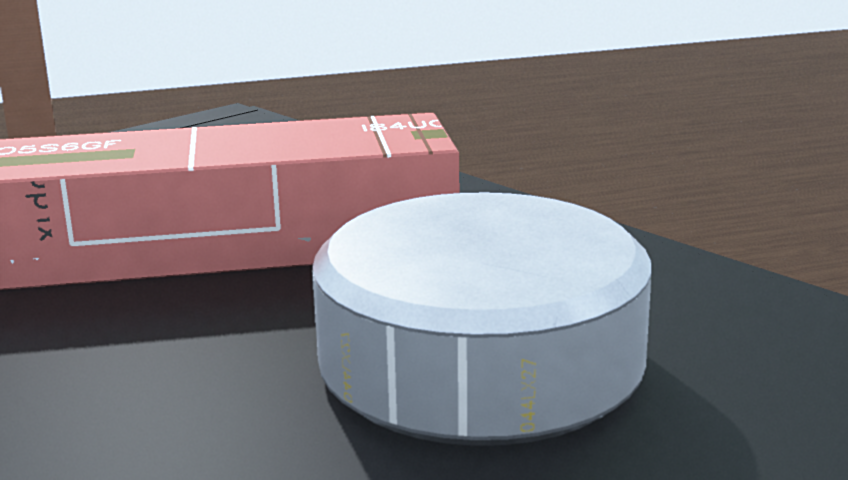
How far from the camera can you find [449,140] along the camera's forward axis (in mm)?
369

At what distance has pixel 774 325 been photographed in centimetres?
32.0

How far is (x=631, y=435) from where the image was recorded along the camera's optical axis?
26.8 cm

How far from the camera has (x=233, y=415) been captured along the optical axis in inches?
11.04

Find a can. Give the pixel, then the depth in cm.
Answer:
[482,317], 25.2 cm

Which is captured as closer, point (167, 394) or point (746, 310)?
point (167, 394)

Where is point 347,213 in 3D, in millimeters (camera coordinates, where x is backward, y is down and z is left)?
(-361, -8, 24)

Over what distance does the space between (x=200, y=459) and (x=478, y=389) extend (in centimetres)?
6.6

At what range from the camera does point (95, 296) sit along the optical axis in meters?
0.347

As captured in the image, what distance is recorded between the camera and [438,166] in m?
0.360

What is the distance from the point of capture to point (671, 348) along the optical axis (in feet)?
1.013

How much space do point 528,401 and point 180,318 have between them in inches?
4.76

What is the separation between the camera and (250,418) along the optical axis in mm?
279

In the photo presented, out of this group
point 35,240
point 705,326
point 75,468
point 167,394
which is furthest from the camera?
point 35,240

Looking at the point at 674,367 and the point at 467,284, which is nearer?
the point at 467,284

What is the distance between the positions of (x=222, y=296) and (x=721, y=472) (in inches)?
6.32

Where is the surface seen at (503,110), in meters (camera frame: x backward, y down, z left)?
(-4.735, -0.537, -0.330)

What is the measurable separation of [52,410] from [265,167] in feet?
0.338
